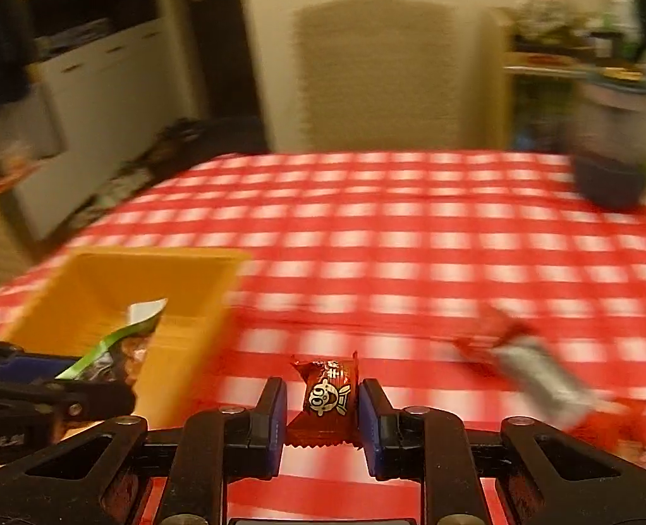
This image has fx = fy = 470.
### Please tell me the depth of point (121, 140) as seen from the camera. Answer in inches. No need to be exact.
102

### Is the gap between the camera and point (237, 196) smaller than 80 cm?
Yes

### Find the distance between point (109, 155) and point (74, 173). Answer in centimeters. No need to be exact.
32

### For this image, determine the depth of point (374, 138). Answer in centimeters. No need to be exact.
127

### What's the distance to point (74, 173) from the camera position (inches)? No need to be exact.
88

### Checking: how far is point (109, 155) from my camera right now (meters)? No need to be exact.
2.50

